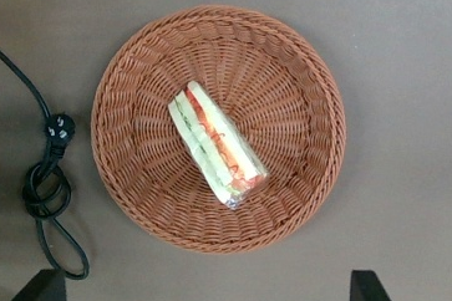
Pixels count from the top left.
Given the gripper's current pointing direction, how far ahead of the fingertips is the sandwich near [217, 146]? ~35.0 centimetres
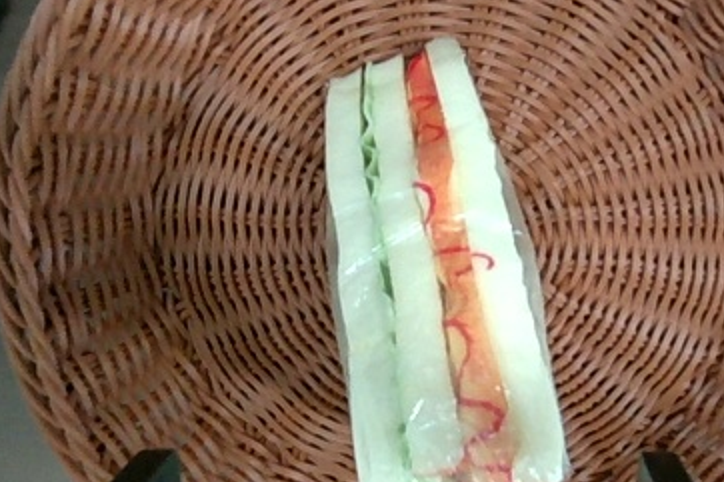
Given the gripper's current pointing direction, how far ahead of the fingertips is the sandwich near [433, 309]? ~4.1 centimetres
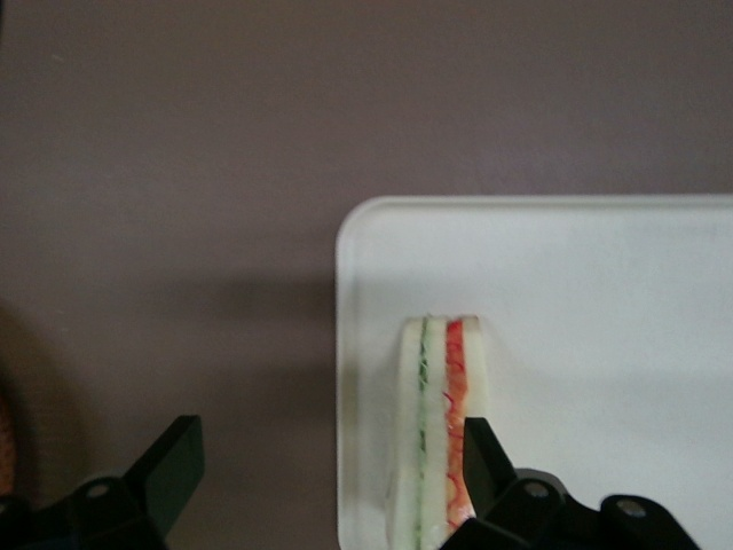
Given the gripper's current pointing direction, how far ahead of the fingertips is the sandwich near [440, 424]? ~7.7 centimetres
